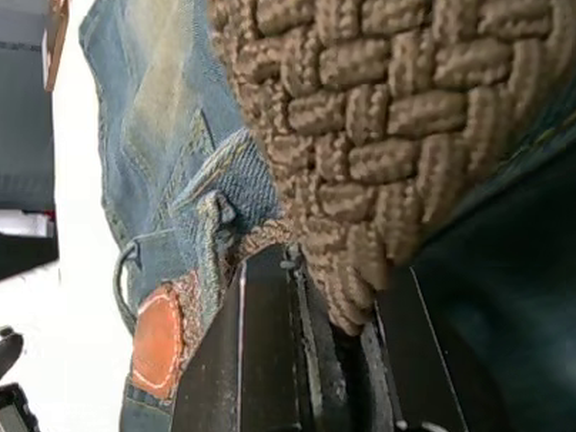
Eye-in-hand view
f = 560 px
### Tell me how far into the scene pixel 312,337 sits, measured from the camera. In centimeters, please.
6.7 cm

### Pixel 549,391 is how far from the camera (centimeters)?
8.5 cm

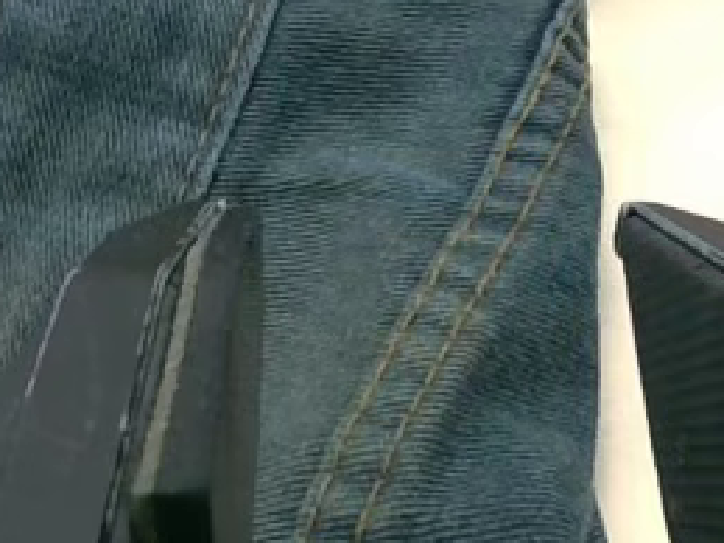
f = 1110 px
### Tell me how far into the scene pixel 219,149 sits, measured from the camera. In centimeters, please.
16.1 cm

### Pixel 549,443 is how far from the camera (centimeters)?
13.9 cm

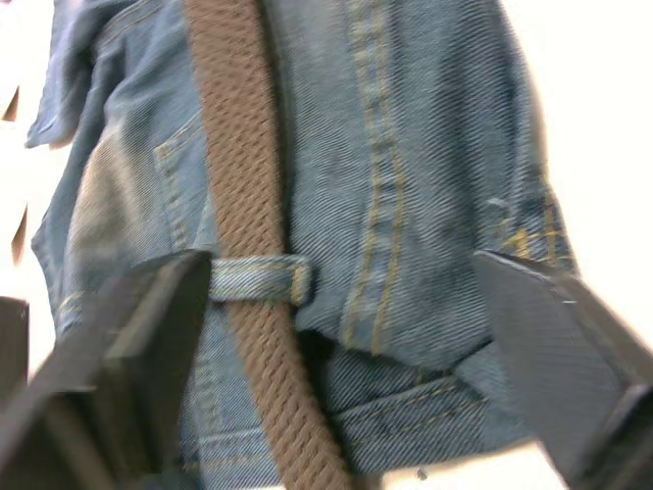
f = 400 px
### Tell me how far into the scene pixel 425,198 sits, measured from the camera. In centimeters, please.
11.1 cm

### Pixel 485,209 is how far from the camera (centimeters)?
10.6 cm

